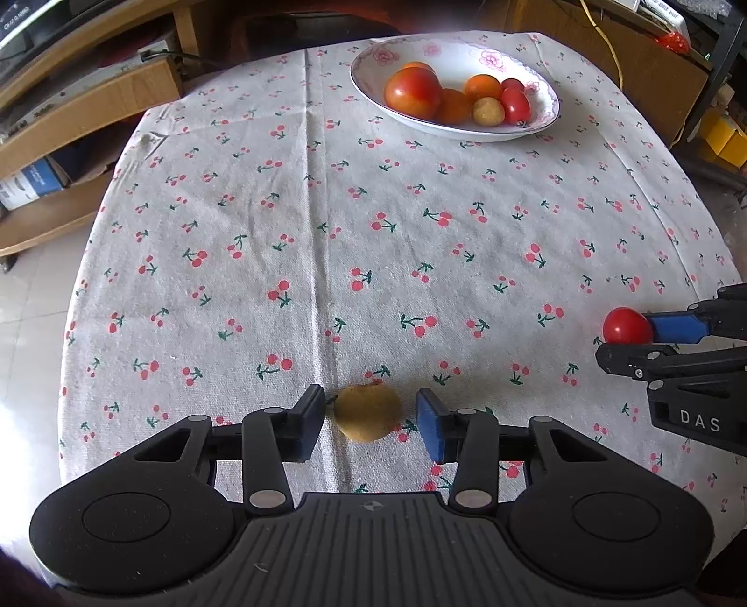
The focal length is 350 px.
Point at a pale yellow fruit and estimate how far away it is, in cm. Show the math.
Location: (367, 412)
Edge pixels: (335, 415), (401, 411)
Apparent span = sqrt((401 - 335)^2 + (415 - 411)^2) = 66 px
True span ≈ 2.9 cm
Depth = focal length * true span / apparent span = 350 * 2.9 / 66 = 15.4 cm
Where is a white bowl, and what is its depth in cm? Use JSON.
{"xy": [455, 59], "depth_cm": 28.6}
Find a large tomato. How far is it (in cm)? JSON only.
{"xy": [413, 89], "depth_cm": 20.4}
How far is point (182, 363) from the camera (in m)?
0.175
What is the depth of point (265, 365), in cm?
17.7
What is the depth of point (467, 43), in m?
0.276
